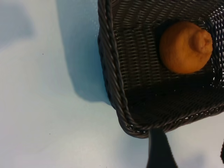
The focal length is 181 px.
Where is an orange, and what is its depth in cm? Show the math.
Position in the image: (185, 47)
Opposite edges: (186, 21), (186, 73)
Apparent size = 73 − 21 = 52 px
True size ≈ 5.7 cm
Distance = focal length × true size ÷ apparent size = 181 × 5.7 ÷ 52 = 19.8 cm
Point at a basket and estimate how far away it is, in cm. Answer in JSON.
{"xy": [110, 77], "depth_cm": 15.3}
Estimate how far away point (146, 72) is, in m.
0.21
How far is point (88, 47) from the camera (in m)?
0.19
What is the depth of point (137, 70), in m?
0.20
